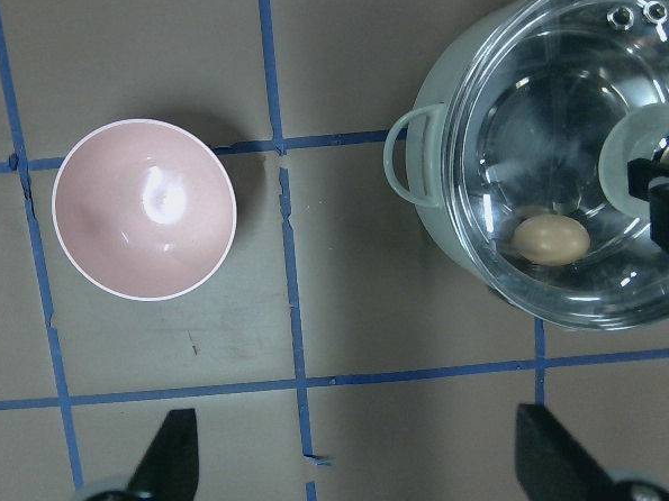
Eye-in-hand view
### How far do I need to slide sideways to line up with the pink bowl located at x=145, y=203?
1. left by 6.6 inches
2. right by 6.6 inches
1

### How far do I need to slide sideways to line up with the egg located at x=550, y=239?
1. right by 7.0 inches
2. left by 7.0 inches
1

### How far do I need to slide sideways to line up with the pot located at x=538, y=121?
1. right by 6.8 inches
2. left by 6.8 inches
1

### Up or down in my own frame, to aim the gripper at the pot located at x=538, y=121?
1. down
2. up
2

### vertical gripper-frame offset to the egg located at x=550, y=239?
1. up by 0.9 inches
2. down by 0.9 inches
1

